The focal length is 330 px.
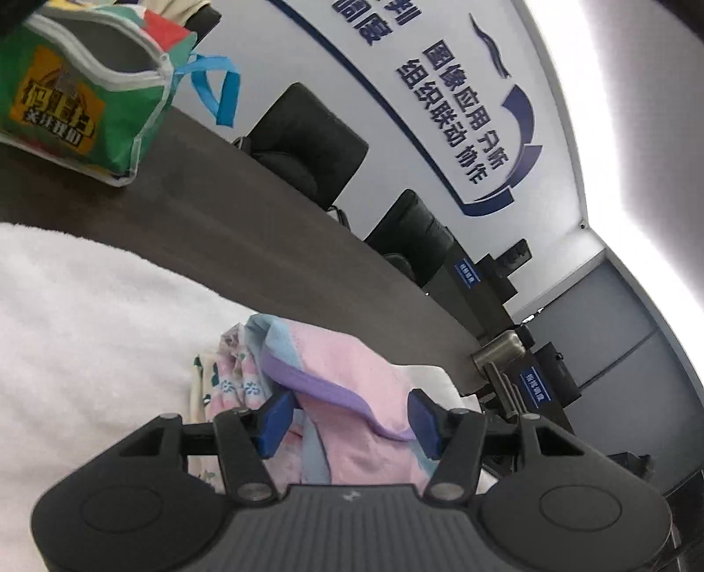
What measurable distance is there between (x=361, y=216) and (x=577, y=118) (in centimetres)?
233.1

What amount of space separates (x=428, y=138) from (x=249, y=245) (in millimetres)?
2360

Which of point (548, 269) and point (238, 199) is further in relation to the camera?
point (548, 269)

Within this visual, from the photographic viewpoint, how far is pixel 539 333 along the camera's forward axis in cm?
372.6

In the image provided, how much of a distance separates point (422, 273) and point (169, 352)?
1576mm

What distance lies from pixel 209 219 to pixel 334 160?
40.75 inches

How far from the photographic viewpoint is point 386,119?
203.9 cm

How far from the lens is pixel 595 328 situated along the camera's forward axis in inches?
128.41

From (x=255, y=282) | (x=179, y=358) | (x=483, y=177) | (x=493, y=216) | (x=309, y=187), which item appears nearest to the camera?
(x=179, y=358)

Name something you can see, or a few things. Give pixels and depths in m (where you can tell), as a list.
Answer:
- white towel (88,317): 0.169 m
- small pink garment (335,365)

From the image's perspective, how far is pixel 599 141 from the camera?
6.954ft

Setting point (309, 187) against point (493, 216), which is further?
point (493, 216)

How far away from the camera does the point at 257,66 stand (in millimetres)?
1507

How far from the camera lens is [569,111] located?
2.064 metres

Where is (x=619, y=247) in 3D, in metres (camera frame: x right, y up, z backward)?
(3.308, 0.880, -2.990)

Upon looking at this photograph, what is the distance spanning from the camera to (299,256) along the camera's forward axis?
0.509m

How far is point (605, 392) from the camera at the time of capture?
9.755 ft

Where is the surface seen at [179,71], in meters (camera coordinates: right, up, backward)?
(-0.163, 0.233, -0.211)
